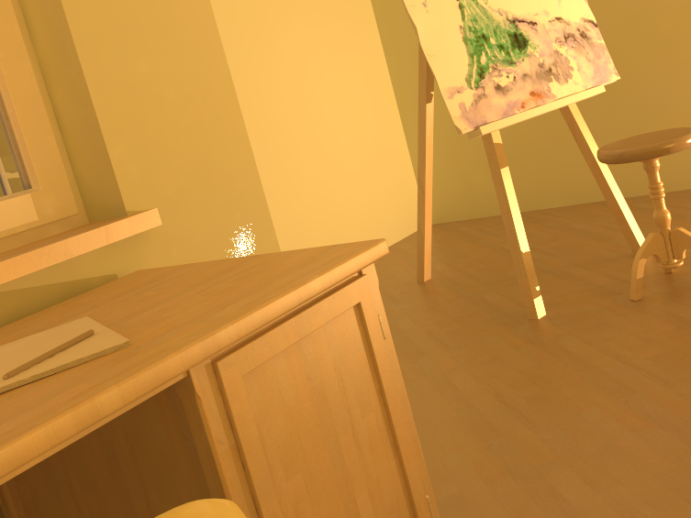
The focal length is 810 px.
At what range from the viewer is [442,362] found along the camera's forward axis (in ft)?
9.35

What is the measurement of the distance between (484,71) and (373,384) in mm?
1967

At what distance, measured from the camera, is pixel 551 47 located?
130 inches

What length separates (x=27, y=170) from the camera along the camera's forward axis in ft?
5.91

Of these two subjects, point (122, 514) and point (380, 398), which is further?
point (380, 398)

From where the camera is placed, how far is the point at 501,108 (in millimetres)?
3047

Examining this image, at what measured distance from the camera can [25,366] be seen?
1.09 metres

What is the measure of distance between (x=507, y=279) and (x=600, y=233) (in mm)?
687

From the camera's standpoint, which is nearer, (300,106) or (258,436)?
(258,436)

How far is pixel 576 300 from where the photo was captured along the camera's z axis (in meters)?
3.13

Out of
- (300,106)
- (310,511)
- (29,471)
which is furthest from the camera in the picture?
(300,106)

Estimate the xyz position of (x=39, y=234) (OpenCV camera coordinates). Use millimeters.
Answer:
(-690, -56, 1819)

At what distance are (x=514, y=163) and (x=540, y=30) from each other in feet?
5.87

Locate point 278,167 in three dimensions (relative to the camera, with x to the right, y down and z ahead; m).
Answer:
(-0.36, -0.50, 4.37)

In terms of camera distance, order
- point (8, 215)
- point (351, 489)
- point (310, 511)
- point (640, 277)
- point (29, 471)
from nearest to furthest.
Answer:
point (310, 511), point (351, 489), point (29, 471), point (8, 215), point (640, 277)

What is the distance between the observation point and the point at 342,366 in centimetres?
131

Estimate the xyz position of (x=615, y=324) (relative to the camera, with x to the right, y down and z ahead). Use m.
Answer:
(0.91, 0.22, 2.78)

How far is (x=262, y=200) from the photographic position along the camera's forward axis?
2196 mm

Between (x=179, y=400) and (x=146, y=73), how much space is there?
3.43 ft

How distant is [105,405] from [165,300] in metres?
0.45

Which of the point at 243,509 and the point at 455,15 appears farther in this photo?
the point at 455,15

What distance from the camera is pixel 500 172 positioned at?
3063mm

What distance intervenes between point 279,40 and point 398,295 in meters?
1.62
